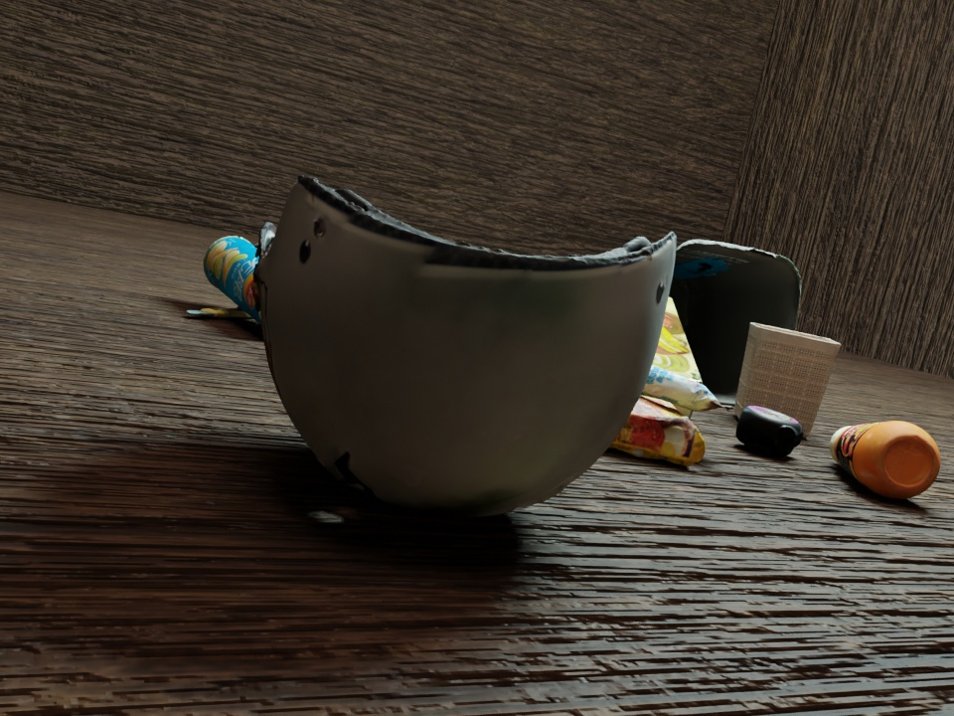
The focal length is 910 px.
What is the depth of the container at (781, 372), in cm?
103.5
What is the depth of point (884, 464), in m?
0.792
